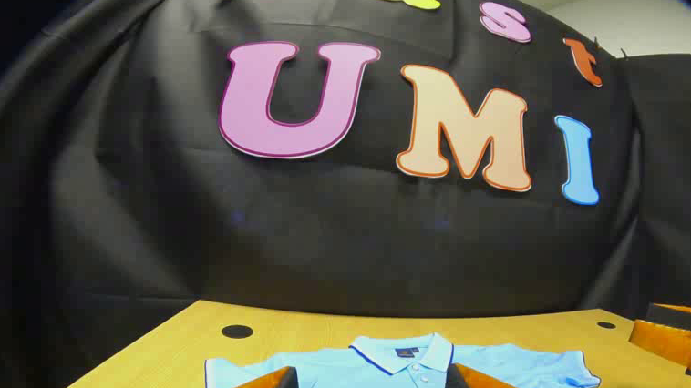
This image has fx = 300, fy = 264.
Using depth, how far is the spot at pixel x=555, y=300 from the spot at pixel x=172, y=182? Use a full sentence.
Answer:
A straight line from the spot at pixel x=555, y=300 to the spot at pixel x=172, y=182 would be 92.8 centimeters long.
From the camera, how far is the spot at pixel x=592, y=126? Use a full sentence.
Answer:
The estimated depth of the spot at pixel x=592, y=126 from the camera is 60.2 centimeters.
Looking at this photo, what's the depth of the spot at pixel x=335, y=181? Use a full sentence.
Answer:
The distance from the camera to the spot at pixel x=335, y=181 is 56.4 centimeters.
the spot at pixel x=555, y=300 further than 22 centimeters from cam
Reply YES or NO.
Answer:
YES
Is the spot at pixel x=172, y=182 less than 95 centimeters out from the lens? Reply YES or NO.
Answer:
YES
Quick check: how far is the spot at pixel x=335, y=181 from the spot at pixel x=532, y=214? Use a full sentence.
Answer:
Going straight from the spot at pixel x=335, y=181 to the spot at pixel x=532, y=214 covers 44.5 centimeters.
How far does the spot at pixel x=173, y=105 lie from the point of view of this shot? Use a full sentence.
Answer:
The spot at pixel x=173, y=105 is at a depth of 55.2 centimeters.
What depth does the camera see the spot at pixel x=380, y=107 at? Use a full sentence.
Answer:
Relative to the camera, the spot at pixel x=380, y=107 sits at a depth of 58.5 centimeters.
